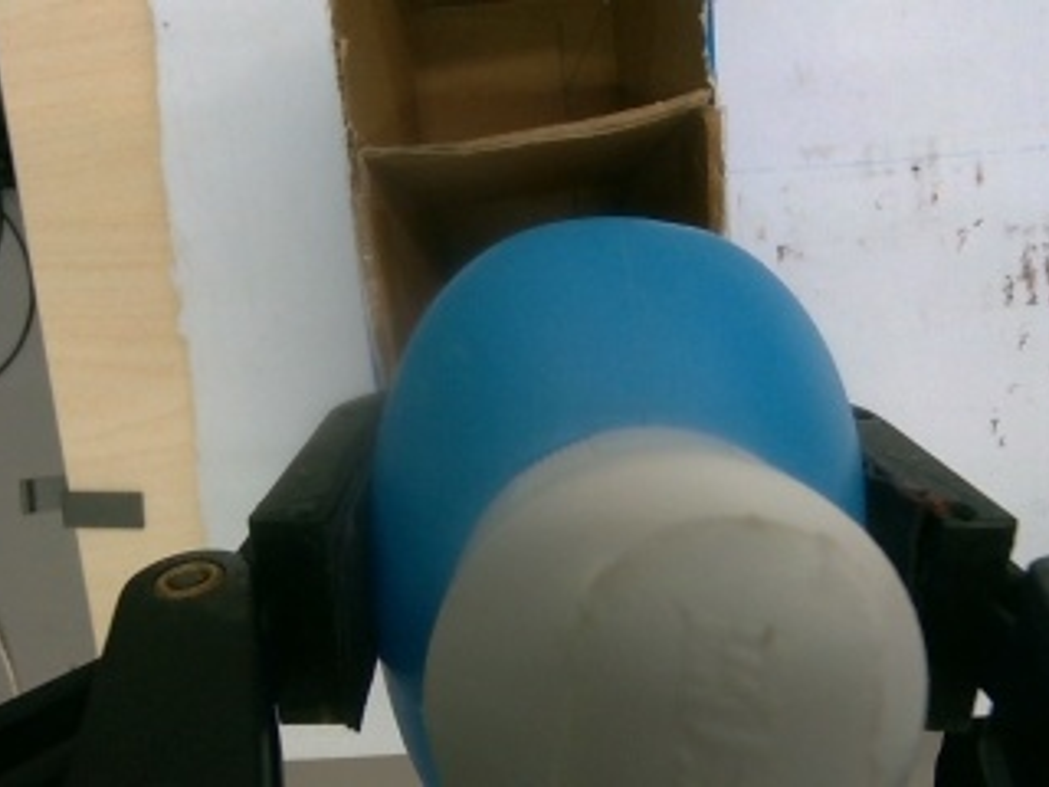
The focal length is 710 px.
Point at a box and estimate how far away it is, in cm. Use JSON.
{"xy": [529, 109], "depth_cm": 33.4}
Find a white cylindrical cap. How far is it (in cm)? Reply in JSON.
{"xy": [680, 644], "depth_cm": 5.2}
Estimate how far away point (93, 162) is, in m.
0.36
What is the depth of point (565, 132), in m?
0.18
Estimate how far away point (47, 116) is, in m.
0.36
